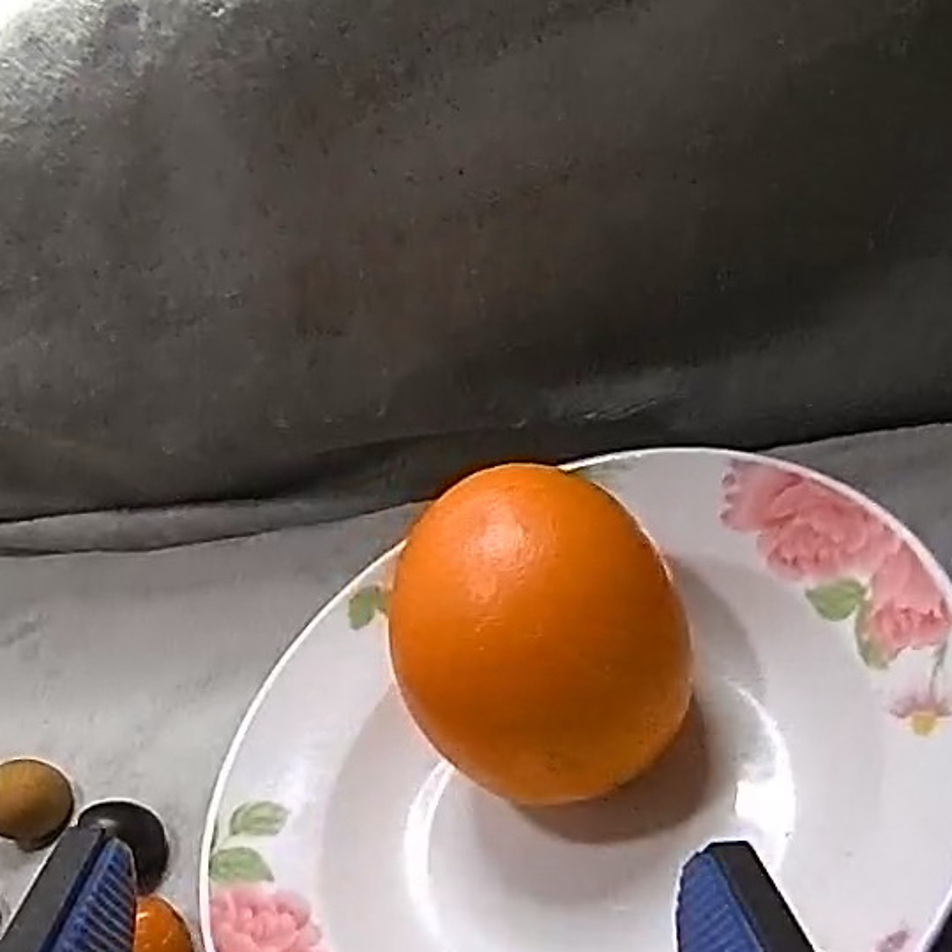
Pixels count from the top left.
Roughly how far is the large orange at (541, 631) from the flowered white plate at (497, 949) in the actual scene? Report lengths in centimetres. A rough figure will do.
Somewhere around 7 centimeters.
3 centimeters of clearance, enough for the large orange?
no
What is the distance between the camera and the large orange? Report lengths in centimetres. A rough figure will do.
Depth: 22 centimeters.
